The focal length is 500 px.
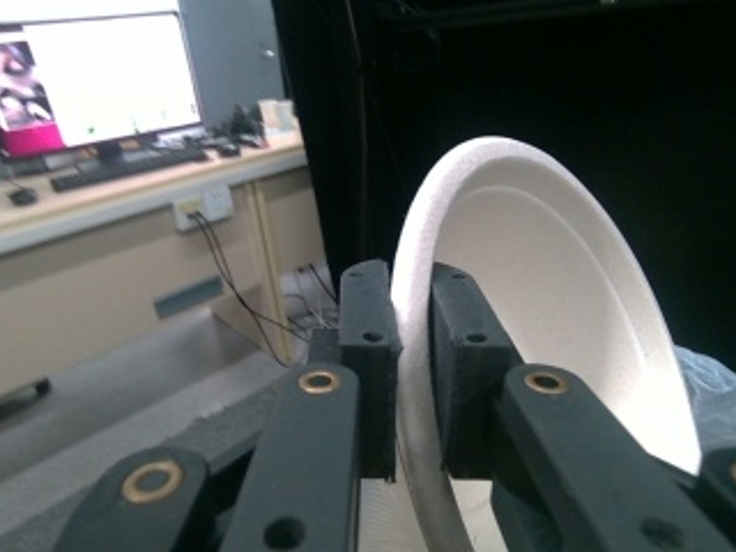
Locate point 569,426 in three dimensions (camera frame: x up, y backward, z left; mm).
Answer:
(-18, -61, -24)

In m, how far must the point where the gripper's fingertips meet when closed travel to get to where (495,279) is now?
0.085

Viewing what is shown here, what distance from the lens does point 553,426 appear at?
0.201 ft

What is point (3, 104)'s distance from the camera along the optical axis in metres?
1.318

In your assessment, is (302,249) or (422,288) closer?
(422,288)

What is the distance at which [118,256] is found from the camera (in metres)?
1.289

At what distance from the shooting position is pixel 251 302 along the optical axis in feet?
5.376

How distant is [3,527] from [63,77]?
1.217 metres

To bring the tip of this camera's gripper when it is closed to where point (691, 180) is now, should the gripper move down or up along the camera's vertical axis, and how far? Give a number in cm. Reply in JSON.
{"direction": "up", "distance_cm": 17.4}

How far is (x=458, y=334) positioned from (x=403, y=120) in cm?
129.5

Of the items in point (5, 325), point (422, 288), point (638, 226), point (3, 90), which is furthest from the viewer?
point (3, 90)

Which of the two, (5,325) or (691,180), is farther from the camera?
(5,325)

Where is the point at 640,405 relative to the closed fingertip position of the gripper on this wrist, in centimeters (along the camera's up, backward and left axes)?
(-4.2, -7.8, -9.7)

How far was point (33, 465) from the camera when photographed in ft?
4.628

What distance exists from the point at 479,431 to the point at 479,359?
1.2 cm

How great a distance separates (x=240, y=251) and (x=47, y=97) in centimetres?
68.9

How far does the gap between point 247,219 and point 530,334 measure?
1395 mm

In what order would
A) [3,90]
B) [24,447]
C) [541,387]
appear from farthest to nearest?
[24,447]
[3,90]
[541,387]

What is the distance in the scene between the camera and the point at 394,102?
50.04 inches

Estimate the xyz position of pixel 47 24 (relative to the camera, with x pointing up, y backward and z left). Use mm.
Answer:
(687, -1322, 875)

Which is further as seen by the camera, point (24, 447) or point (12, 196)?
point (24, 447)

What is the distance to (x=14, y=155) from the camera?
1370mm

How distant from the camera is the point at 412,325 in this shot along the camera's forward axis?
9.2 centimetres

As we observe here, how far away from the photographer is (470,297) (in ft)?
0.297

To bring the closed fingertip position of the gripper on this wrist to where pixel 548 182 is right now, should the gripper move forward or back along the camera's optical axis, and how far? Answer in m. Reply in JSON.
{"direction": "forward", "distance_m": 0.070}

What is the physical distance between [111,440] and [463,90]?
4.620ft

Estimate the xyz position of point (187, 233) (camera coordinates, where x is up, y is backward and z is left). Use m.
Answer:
(0.120, -1.397, 0.512)
